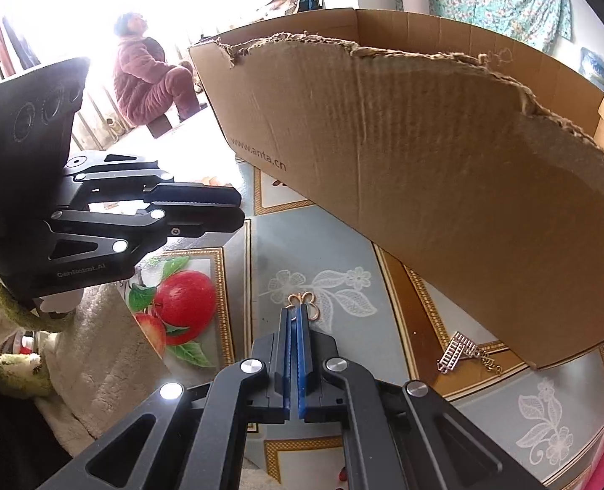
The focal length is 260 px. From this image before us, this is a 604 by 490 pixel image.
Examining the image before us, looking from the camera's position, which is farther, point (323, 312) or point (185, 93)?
point (185, 93)

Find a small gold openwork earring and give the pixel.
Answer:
(304, 300)

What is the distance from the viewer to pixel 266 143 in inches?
6.36

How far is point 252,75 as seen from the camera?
0.374 ft

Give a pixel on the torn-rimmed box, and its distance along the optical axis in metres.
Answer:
(441, 176), 0.077 metres

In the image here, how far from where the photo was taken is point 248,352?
0.406ft

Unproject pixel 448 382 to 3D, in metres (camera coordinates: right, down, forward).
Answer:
(0.072, 0.065, 0.097)

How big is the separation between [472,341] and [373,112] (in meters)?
0.117

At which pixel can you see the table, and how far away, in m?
[294, 248], 0.158 m

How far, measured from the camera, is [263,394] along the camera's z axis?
69 mm

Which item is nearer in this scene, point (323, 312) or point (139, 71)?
point (323, 312)

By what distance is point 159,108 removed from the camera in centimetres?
111.6

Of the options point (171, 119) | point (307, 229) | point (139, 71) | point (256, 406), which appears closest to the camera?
point (256, 406)

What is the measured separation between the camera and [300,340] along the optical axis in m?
0.092

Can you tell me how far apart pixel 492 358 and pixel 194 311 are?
0.559 ft

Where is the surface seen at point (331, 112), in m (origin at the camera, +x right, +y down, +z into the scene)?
(0.013, -0.055, 0.097)

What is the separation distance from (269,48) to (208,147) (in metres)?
0.185

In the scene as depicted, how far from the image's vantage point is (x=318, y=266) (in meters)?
0.148

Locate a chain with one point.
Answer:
(456,352)

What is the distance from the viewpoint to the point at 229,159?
0.229 metres

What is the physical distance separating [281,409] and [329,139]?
0.358ft
